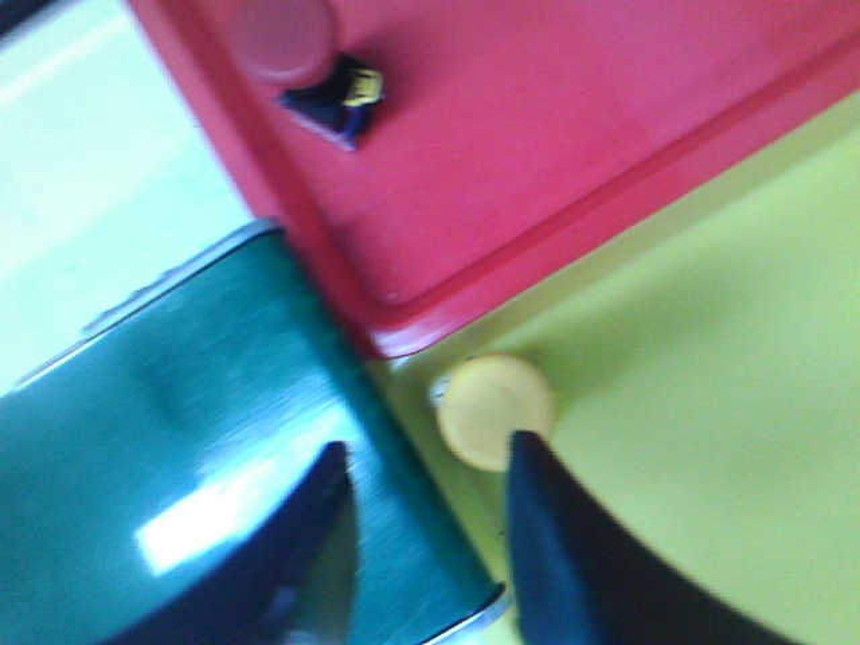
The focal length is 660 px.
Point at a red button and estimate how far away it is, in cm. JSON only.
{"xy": [285, 39], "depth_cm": 22.8}
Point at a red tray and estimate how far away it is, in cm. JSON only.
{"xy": [542, 124], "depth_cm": 29.4}
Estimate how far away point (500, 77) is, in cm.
29.7
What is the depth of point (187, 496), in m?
0.23
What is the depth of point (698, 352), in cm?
28.2
